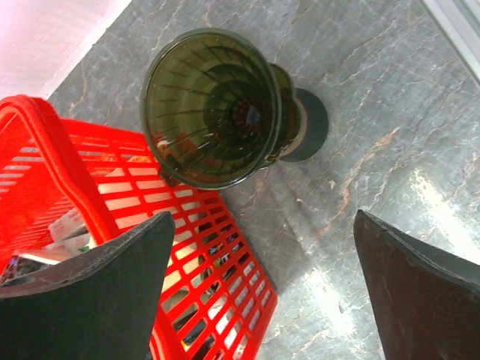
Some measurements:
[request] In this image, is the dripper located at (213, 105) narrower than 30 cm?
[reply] Yes
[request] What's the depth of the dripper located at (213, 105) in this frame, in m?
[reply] 0.268 m
